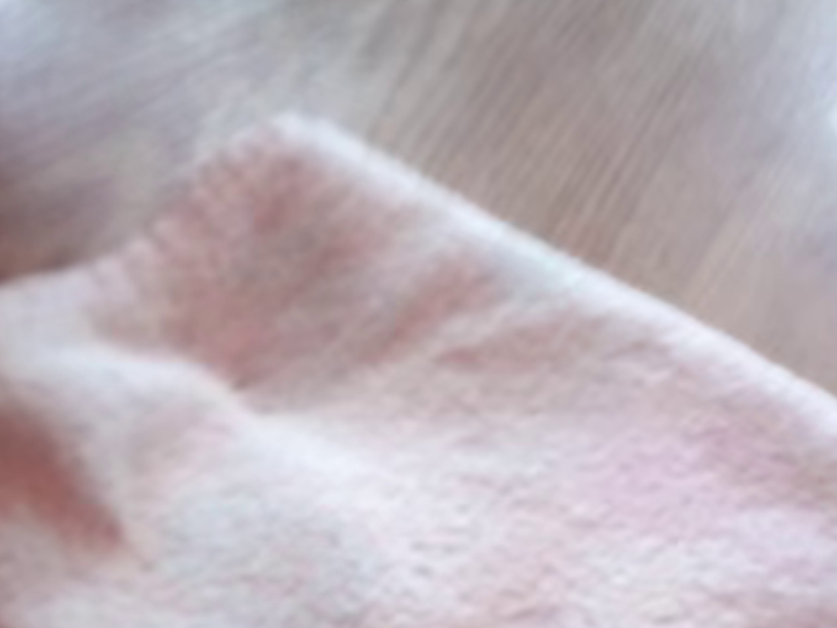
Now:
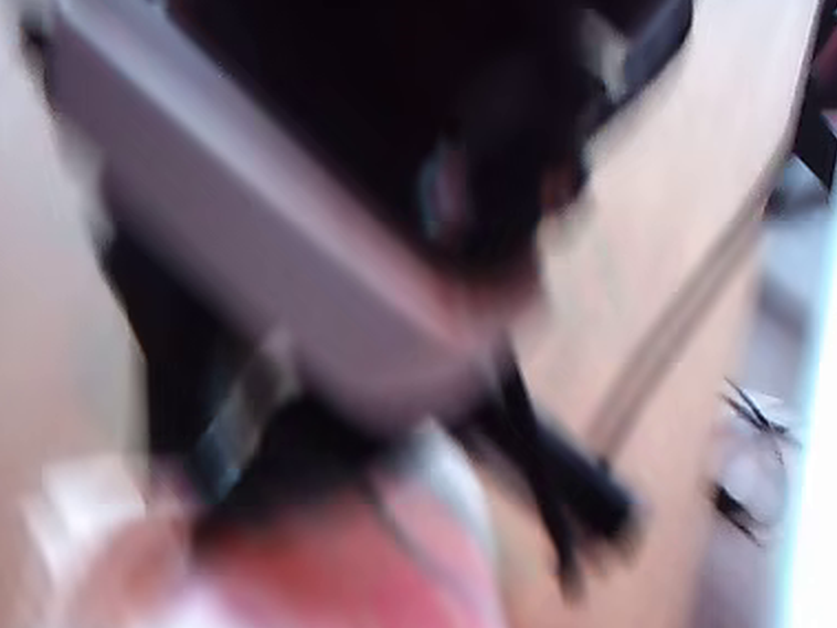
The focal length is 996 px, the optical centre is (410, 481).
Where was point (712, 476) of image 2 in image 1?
out of view
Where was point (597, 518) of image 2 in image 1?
moved
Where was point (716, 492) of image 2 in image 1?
out of view
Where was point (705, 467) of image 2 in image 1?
out of view
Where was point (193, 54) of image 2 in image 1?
out of view
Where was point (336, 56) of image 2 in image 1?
out of view
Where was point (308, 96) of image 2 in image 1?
out of view
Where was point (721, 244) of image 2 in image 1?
out of view
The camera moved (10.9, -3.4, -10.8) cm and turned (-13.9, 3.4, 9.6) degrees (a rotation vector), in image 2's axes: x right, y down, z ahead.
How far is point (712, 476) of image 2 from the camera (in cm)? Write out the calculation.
Match in image 1: out of view, so can't triangulate
Depth: about 31.1 cm
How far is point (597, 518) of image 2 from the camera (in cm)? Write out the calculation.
Match in image 1: it moved, so can't triangulate
Depth: about 20.9 cm
